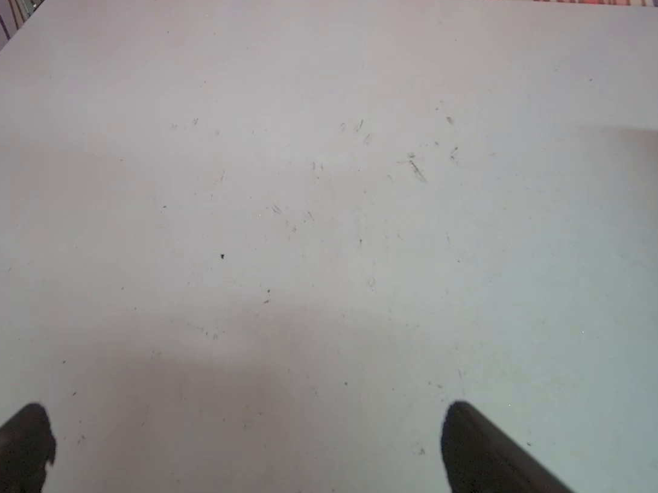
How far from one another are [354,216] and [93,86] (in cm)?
20.2

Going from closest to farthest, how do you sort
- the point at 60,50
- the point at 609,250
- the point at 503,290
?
the point at 503,290 → the point at 609,250 → the point at 60,50

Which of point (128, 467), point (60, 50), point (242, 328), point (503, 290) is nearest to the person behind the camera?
point (128, 467)

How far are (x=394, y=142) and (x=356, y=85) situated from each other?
5.6 centimetres

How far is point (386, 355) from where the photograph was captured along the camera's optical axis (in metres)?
0.185

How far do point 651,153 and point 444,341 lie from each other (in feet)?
0.612

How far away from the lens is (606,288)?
0.722ft

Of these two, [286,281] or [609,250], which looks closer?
[286,281]

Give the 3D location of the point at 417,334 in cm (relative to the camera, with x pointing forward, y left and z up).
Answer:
(19.2, -3.5, -3.4)

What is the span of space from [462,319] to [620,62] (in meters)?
0.255

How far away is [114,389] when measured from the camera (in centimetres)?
15.7

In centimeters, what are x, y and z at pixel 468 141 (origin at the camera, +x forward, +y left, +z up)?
(26.5, -8.2, 6.1)

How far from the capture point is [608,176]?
262 millimetres

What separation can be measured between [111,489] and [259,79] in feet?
0.779

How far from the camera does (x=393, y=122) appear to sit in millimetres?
267

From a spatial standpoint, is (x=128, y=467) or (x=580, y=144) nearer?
(x=128, y=467)

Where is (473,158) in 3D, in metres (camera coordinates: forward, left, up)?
(0.257, -0.082, 0.050)

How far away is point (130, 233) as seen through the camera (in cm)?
19.4

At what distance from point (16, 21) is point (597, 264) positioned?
1.681ft

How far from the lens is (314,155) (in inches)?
9.50

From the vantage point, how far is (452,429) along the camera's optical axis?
104 millimetres

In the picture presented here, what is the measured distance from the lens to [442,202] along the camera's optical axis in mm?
235
